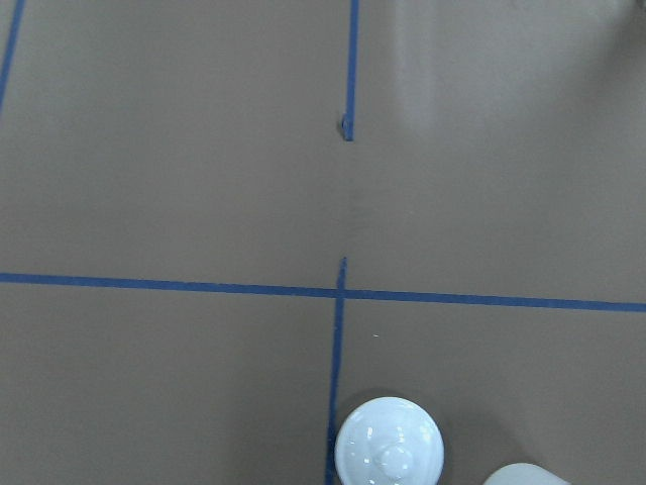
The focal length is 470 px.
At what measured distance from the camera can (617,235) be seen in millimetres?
527

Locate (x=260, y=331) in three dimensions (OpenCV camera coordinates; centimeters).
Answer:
(-6.6, 9.1, 49.2)

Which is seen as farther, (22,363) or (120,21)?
(120,21)

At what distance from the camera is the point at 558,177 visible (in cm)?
53.7

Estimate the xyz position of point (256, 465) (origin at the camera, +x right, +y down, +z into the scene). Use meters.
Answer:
(-0.066, 0.219, 0.468)

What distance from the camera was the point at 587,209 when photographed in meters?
0.531

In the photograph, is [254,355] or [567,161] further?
[567,161]

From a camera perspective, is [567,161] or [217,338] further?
[567,161]

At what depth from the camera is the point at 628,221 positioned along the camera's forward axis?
53.1 centimetres

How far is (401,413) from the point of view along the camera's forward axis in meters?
0.470

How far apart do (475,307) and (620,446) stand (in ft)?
0.670

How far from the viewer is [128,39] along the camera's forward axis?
1.793 ft

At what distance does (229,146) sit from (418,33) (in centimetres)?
26.3

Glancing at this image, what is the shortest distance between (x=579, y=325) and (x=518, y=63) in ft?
1.027

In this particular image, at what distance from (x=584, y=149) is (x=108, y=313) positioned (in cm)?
56.1

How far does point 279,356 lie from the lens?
1.603 feet

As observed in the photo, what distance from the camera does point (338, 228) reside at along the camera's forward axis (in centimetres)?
51.6

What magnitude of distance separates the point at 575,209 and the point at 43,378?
0.598 meters

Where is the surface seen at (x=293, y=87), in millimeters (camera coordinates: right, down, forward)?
(-35, -183, 544)

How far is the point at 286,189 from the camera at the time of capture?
52.2cm

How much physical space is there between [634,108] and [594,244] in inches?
7.01
